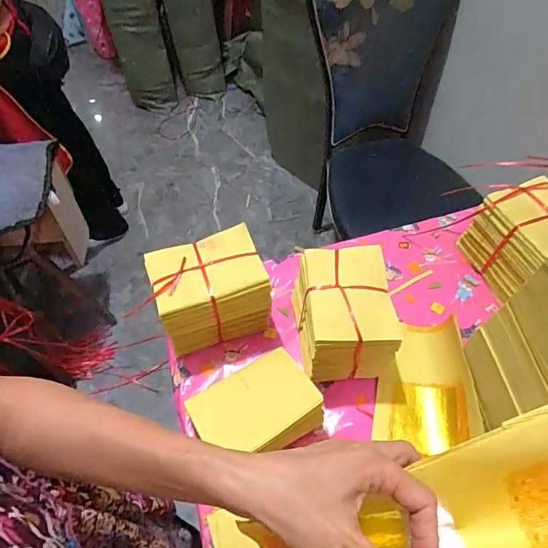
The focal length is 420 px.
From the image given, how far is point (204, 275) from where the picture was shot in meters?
0.61

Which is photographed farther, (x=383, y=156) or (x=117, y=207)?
(x=117, y=207)

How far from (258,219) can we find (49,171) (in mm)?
925

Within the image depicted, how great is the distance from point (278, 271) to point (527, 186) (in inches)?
17.56

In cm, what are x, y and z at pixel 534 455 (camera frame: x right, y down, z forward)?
(17.3, 12.1, 27.9)

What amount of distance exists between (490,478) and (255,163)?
6.047 feet

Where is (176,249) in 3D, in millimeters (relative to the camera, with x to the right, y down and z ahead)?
(-149, -37, 637)

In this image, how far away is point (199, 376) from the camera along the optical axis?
66.7cm

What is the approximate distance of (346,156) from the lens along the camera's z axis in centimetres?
149.9

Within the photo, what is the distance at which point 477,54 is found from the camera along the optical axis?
1453 mm

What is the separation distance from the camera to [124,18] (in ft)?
7.56

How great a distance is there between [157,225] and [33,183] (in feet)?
2.76

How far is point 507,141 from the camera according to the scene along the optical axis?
5.636 feet

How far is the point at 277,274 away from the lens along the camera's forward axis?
762mm

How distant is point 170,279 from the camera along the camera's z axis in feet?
2.00

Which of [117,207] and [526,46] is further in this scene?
[117,207]

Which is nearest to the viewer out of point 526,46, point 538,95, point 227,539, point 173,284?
point 227,539

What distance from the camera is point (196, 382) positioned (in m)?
0.66

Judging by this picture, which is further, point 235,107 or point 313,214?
point 235,107

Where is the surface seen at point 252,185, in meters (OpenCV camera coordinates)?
(-0.100, -0.407, 1.931)

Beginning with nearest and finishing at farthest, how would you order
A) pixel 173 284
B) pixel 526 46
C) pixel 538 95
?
1. pixel 173 284
2. pixel 526 46
3. pixel 538 95

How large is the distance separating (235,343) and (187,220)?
129.5 cm

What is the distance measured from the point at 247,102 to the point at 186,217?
0.77 metres
